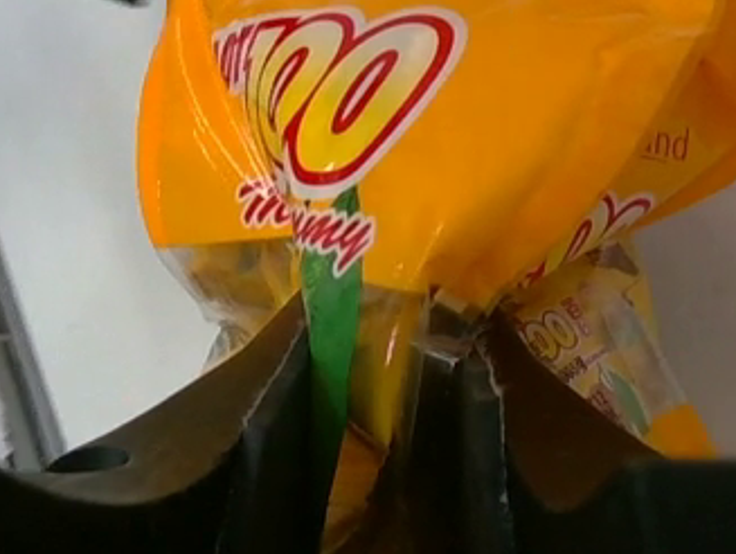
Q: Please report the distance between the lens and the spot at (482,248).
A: roughly 10.5 cm
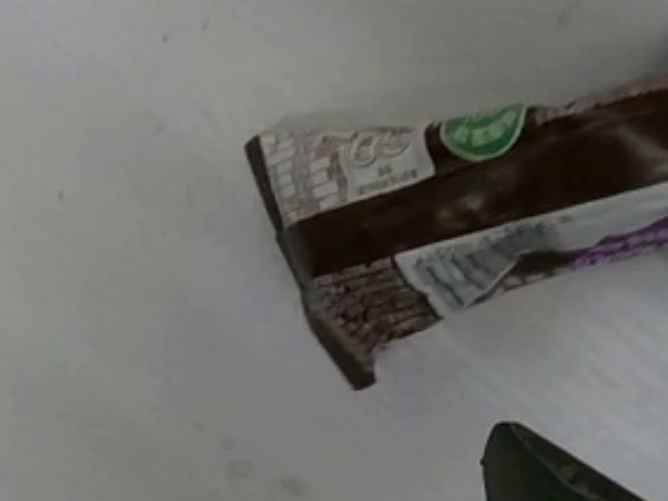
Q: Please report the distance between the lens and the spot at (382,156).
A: roughly 18.2 cm
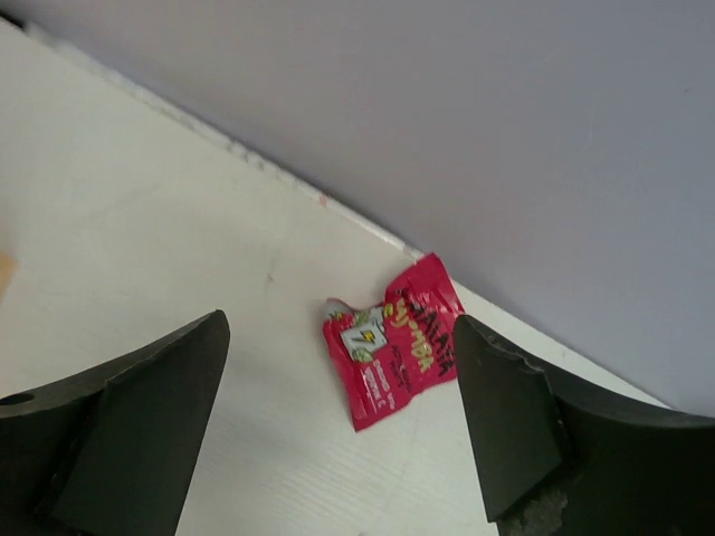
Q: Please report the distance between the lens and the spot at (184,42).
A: roughly 24.2 cm
